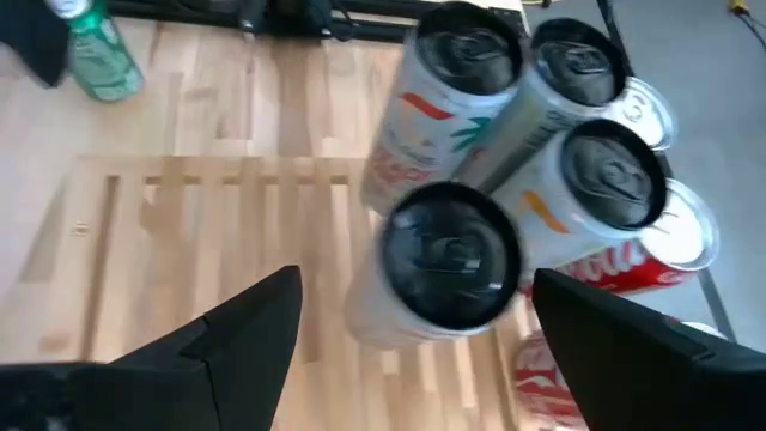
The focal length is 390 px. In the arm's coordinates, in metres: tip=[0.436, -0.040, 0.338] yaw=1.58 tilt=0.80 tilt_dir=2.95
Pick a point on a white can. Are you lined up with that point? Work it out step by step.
White can: pixel (449, 259)
Spot straight below the gripper: (416, 291)
Gap right in the image ≈ 0.011 m
Gap up in the image ≈ 0.010 m
Image right, in the arm's axes = (cos(yaw), sin(yaw)) = (cos(1.58), sin(1.58)) = (-0.009, 1.000)
Image up, in the arm's axes = (-sin(yaw), cos(yaw)) = (-1.000, -0.009)
Move = gap right × image right + gap up × image up = 0.011 × (-0.009, 1.000) + 0.010 × (-1.000, -0.009) = (-0.010, 0.011) m
Target = tip + move = (0.436, -0.040) + (-0.010, 0.011) = (0.426, -0.029) m
Length of the move = √((-0.010)² + 0.011²) = 0.015 m
Lined up (within 0.02 m)? 0.015 < 0.02, so yes
